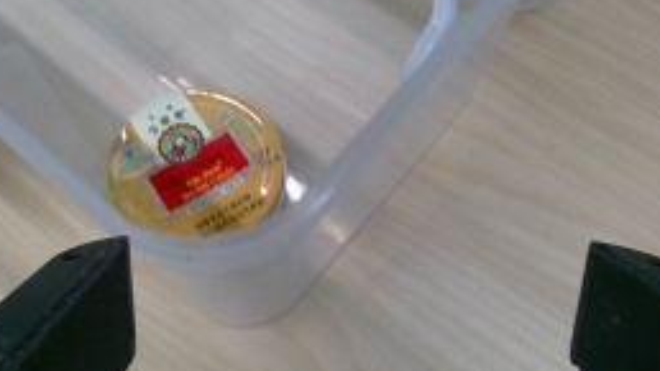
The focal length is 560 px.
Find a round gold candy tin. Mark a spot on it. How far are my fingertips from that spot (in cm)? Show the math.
Where the fingertips would meet: at (342, 257), depth ≈ 11.2 cm
Round gold candy tin: at (195, 165), depth ≈ 21.5 cm
Forward = object depth - fingertip depth = 21.5 - 11.2 = 10.3 cm
Right of the fingertips ≈ -4.8 cm
Down from the fingertips ≈ -3.0 cm
Total distance = √(forward² + right² + down²) = √(10.3² + (-4.8)² + (-3.0)²) = 11.8 cm
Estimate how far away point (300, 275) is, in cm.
22.4
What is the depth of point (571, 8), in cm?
28.3
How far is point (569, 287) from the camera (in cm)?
22.7
